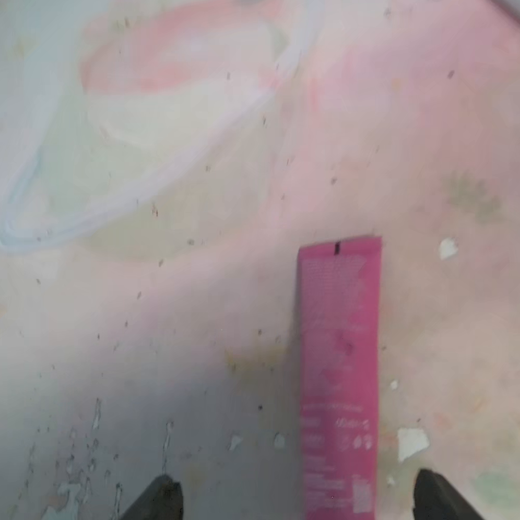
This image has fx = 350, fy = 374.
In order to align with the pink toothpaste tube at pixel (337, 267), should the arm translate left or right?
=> The answer is right.
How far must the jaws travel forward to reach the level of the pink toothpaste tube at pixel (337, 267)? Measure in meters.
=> I'd say 0.102 meters.
